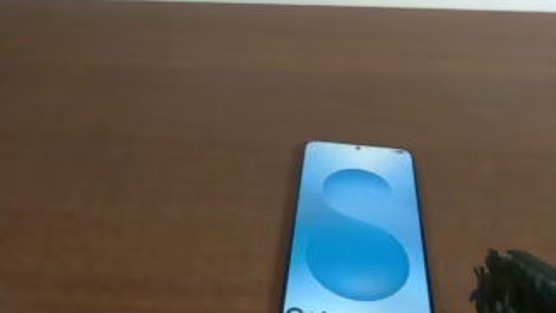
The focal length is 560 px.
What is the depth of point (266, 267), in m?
0.309
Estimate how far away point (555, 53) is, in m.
0.522
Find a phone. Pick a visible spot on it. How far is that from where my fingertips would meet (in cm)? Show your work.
Where the fingertips would meet: pixel (231, 274), depth ~ 9.5 cm
Phone: pixel (356, 296), depth ~ 28.5 cm
Forward = object depth - fingertip depth = 28.5 - 9.5 = 19.0 cm
Right of the fingertips ~ 6.3 cm
Down from the fingertips ~ 7.9 cm
Total distance = sqrt(forward**2 + right**2 + down**2) = sqrt(19.0**2 + 6.3**2 + 7.9**2) = 21.5 cm
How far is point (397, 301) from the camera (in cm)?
28.2
